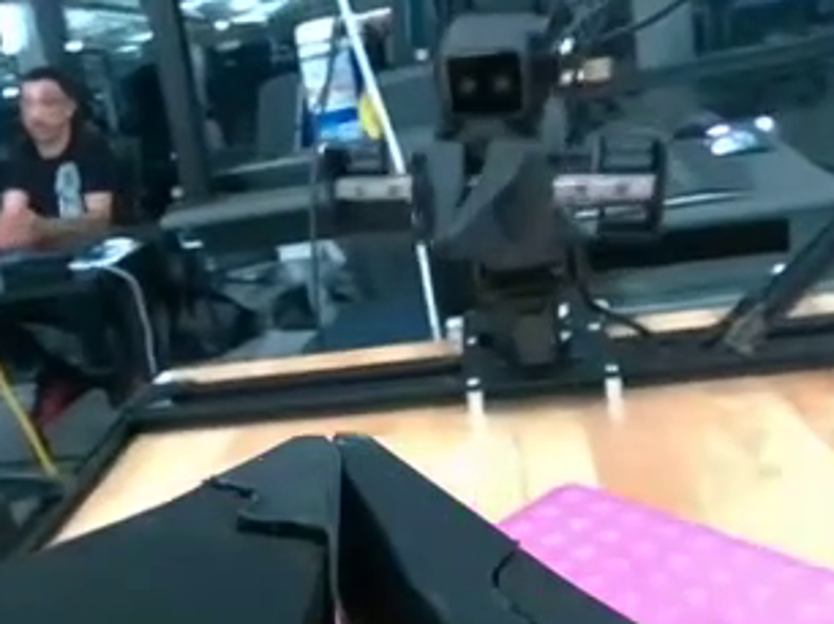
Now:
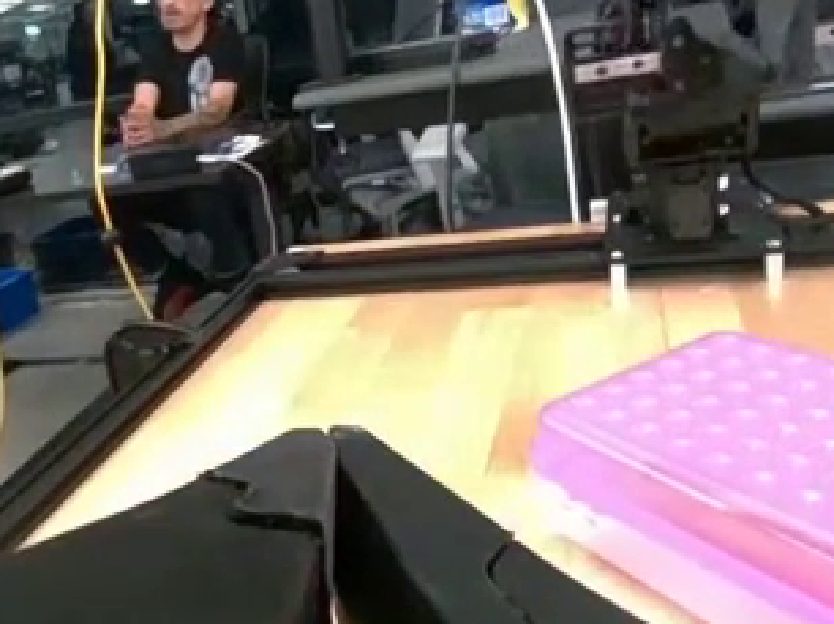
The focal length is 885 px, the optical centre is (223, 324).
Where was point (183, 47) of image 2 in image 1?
[49, 154]
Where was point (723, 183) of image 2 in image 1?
[563, 311]
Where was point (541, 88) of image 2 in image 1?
[394, 208]
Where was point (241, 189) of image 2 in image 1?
[113, 295]
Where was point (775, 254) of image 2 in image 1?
[613, 378]
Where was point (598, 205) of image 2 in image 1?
[454, 324]
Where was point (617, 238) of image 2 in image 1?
[472, 363]
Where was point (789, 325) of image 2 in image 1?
[632, 450]
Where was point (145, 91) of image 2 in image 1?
[13, 198]
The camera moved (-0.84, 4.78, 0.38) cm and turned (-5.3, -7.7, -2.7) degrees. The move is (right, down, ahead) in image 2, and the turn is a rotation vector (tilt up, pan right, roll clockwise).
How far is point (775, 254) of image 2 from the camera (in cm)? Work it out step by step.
Same point in image 1: (613, 378)
Lens distortion: small
With the camera's turn undone = (613, 378) rotated by (5.3, 7.7, 2.7) degrees = (762, 319)
Disparity in y = 319 − 254 = 65 px
Pixels from centre = 319 − 324 = -5 px
Depth = (focal length × move down − pixels from centre × move ahead) / disparity = (885 × 4.78 − (-5) × 0.38) / 65 = (4230.3 − (-1.9)) / 65 = 4232.2 / 65 = 65.1 cm
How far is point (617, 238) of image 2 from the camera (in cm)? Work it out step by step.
Same point in image 1: (472, 363)
Lens distortion: small
With the camera's turn undone = (472, 363) rotated by (5.3, 7.7, 2.7) degrees = (606, 296)
Disparity in y = 296 − 238 = 58 px
Pixels from centre = 296 − 324 = -28 px
Depth = (focal length × move down − pixels from centre × move ahead) / disparity = (885 × 4.78 − (-28) × 0.38) / 58 = (4230.3 − (-10.64)) / 58 = 4240.94 / 58 = 73.1 cm
